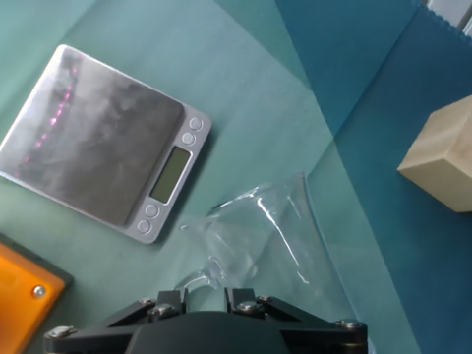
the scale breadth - 123 millimetres.
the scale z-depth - 314 millimetres.
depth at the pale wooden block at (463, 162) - 297 millimetres.
